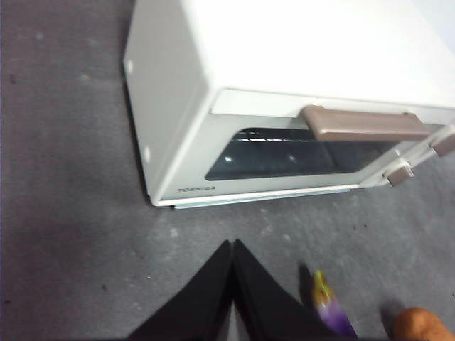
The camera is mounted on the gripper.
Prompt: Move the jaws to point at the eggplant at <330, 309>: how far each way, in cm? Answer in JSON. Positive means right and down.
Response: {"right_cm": 10.6, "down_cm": 19.7}

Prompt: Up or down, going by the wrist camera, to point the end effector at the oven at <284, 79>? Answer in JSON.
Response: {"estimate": "up"}

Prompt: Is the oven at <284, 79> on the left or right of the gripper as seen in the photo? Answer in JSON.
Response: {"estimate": "right"}

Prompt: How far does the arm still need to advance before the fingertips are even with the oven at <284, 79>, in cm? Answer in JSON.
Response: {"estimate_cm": 12.5}

